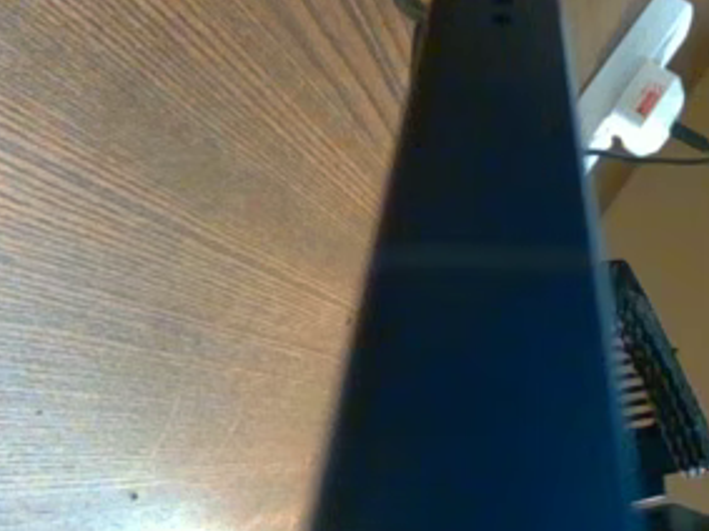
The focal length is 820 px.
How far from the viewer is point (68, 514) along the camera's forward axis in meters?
0.327

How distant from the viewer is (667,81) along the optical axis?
508 millimetres

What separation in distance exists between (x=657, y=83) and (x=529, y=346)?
0.510 meters

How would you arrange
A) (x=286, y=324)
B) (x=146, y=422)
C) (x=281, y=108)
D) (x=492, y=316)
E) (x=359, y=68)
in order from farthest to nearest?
(x=286, y=324)
(x=146, y=422)
(x=359, y=68)
(x=281, y=108)
(x=492, y=316)

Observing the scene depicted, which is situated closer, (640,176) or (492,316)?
(492,316)

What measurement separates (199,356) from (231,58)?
0.135m

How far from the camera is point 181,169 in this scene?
0.252 metres

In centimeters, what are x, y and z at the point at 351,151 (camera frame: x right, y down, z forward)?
(0.0, -4.5, 32.8)

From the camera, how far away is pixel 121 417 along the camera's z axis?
0.314 metres

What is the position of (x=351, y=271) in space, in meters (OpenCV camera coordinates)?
(0.000, 0.003, 0.404)

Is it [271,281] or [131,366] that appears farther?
[271,281]

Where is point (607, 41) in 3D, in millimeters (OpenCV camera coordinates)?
(165, -147, 515)

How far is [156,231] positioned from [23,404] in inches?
2.53

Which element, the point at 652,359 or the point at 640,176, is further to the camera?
the point at 640,176

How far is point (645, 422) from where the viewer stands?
0.255 meters

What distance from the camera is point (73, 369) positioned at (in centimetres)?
27.2

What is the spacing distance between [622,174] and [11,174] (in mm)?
766

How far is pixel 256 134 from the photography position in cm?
27.1

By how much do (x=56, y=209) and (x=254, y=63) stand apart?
0.227 feet

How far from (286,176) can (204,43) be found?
0.264 ft

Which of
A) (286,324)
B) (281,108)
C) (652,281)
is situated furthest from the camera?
(652,281)

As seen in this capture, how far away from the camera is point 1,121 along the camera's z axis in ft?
0.635

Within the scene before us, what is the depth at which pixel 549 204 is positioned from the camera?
0.063m
